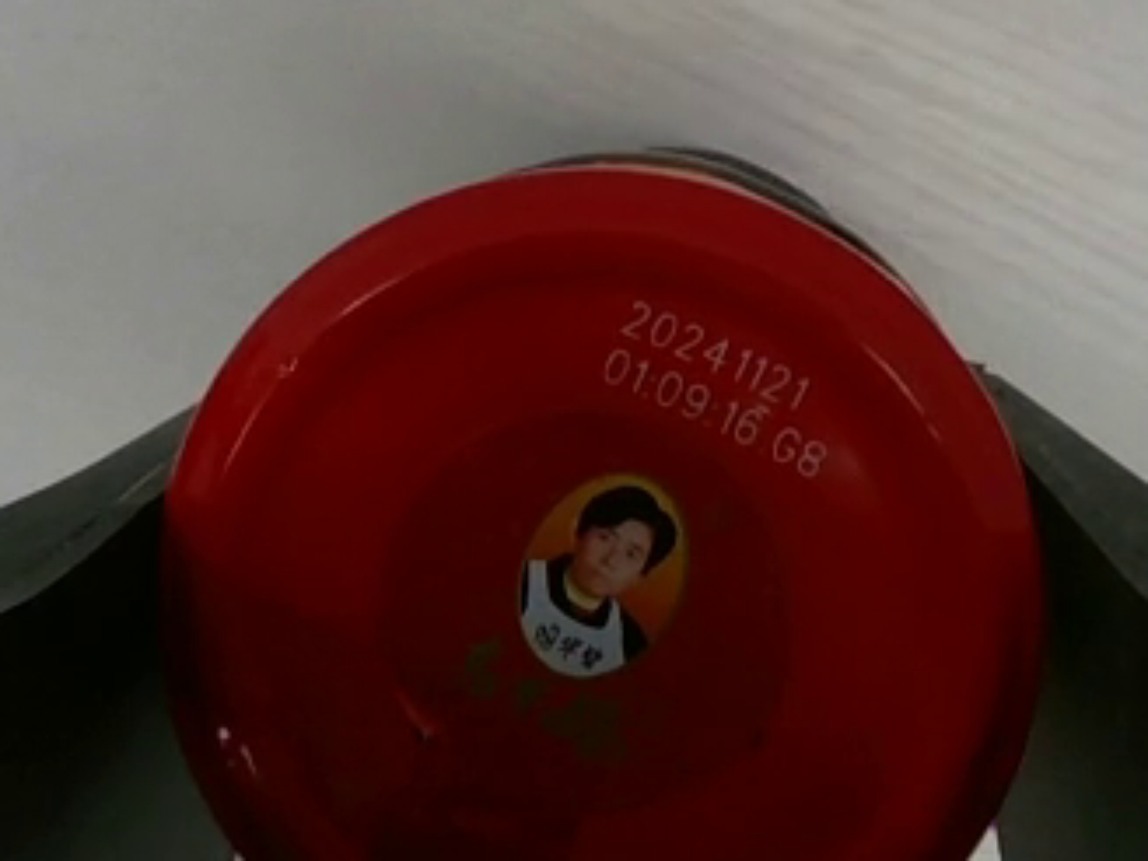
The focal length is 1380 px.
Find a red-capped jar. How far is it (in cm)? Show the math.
Pixel: (600, 575)
Edges: (171, 688), (1026, 517)
Span in pixels = √((1026 − 171)² + (688 − 517)²) = 872 px
Real span ≈ 6.7 cm
Distance = focal length × real span ÷ span in pixels = 1380 × 6.7 ÷ 872 = 10.6 cm
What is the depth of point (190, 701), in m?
0.105
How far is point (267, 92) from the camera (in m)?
0.247
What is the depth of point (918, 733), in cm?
10.2
